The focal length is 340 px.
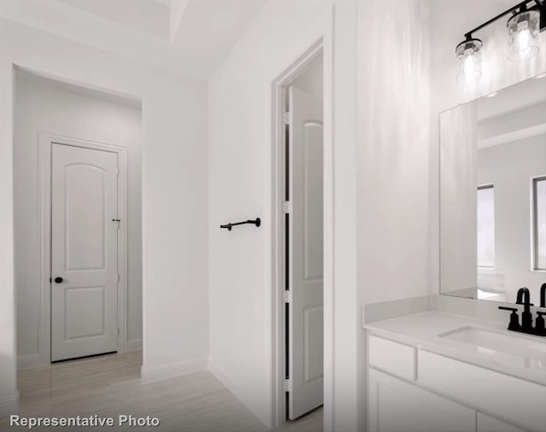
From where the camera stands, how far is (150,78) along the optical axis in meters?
2.94

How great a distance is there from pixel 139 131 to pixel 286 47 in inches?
90.8

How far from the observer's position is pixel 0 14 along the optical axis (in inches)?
91.4

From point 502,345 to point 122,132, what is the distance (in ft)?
12.0

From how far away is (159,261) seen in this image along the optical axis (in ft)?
9.58

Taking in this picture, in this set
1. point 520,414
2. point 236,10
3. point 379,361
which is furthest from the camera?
point 236,10

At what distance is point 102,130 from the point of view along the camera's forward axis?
3.53 metres

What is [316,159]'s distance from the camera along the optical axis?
243 cm

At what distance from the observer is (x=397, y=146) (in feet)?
5.55

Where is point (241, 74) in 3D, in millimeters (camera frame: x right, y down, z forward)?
(-242, -1066, 2592)

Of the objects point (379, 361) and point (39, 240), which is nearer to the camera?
point (379, 361)

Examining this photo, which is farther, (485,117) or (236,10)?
(236,10)

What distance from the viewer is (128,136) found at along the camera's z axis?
3.68 metres

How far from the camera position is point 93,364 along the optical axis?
126 inches

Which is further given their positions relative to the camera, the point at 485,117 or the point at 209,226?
the point at 209,226

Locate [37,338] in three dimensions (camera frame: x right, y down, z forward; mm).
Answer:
(-2170, 1126, 3156)

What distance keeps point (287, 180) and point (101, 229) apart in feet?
7.31

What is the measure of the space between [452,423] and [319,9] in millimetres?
1917

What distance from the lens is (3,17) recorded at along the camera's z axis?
92.4 inches

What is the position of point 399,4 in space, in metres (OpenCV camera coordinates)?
(0.65, -1.08, 1.76)

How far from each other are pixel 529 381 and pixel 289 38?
76.1 inches

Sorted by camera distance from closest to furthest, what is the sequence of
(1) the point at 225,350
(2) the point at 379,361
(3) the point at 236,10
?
1. (2) the point at 379,361
2. (3) the point at 236,10
3. (1) the point at 225,350

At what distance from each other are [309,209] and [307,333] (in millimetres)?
841
